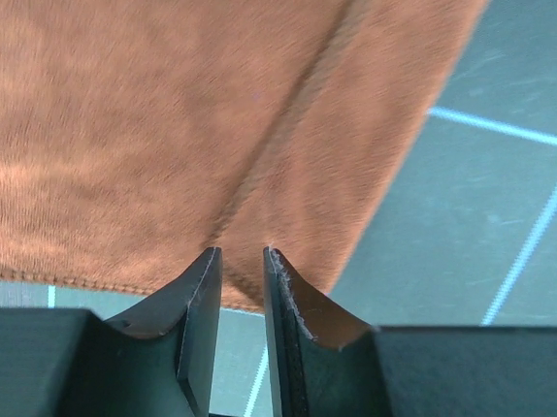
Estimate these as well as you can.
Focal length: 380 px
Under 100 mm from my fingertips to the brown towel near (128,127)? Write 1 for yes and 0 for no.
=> 1
